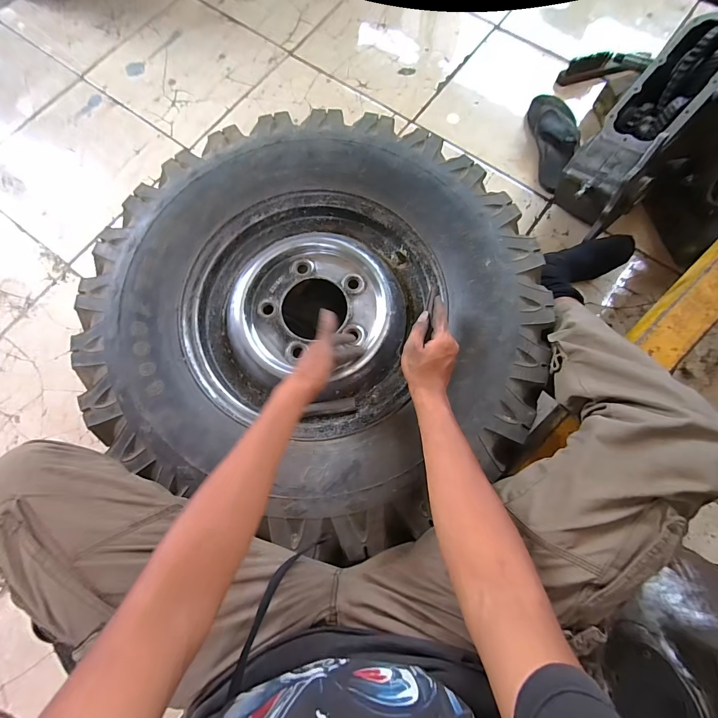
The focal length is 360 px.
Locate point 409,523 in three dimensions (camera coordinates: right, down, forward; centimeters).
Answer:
(7.0, 22.8, 49.5)

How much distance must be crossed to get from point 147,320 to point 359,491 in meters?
0.417

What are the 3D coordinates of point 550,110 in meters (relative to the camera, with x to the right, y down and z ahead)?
(0.436, -0.566, 0.814)

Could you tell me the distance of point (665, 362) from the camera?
577mm

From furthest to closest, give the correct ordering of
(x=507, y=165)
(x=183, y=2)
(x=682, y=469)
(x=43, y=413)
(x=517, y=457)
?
(x=183, y=2) > (x=507, y=165) > (x=43, y=413) > (x=517, y=457) > (x=682, y=469)

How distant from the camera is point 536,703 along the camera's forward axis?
0.240 m

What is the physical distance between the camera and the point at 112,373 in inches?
21.27

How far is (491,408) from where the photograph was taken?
1.717ft

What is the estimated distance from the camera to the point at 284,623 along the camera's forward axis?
385 mm

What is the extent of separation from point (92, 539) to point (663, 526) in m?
0.588

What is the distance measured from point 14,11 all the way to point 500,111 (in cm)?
127.3

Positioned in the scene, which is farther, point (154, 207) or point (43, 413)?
point (43, 413)

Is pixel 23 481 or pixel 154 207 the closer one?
pixel 23 481

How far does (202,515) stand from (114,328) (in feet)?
1.252

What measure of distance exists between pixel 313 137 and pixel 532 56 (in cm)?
70.3

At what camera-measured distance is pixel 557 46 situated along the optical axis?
1.562 m

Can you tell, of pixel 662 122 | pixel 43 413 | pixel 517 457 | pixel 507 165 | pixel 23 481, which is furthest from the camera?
pixel 507 165

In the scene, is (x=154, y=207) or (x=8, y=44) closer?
(x=154, y=207)

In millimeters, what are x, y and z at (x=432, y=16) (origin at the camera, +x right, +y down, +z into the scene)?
(189, -876, 915)

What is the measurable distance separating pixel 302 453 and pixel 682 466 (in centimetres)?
43.9

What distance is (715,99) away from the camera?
0.607m

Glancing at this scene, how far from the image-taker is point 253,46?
907 millimetres

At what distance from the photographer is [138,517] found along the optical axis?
0.414 meters
